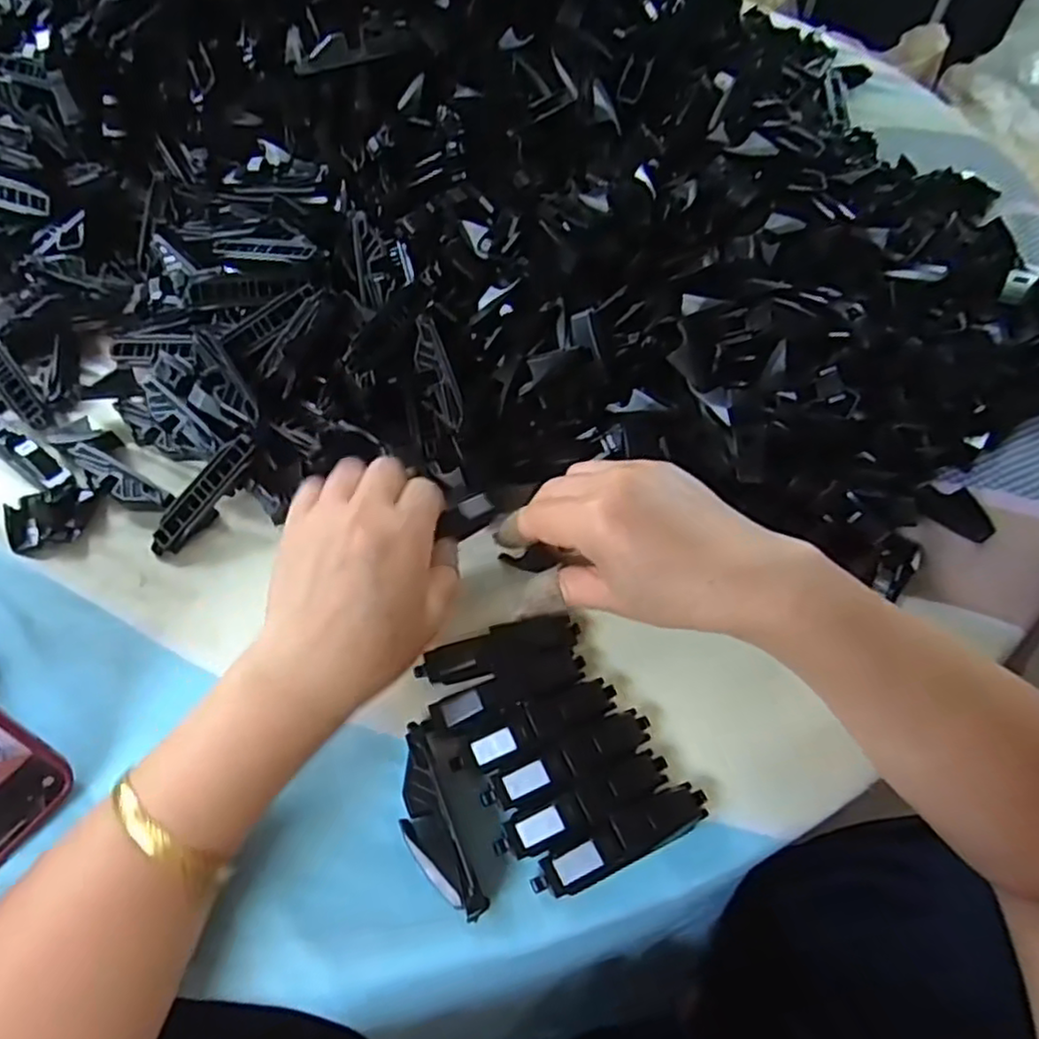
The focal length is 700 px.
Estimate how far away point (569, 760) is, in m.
0.296
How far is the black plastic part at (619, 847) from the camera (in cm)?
29.1
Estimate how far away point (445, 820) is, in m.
0.288
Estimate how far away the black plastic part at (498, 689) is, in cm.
32.2
